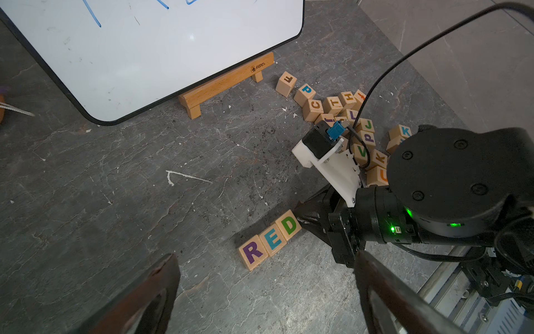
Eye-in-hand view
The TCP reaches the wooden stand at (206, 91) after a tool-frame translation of 9 cm left, 5 cm up and 24 cm forward.
